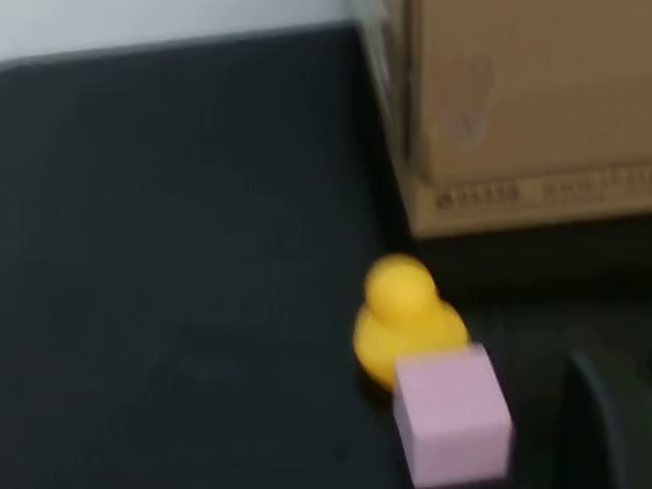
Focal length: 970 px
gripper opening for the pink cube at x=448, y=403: 1.6 inches
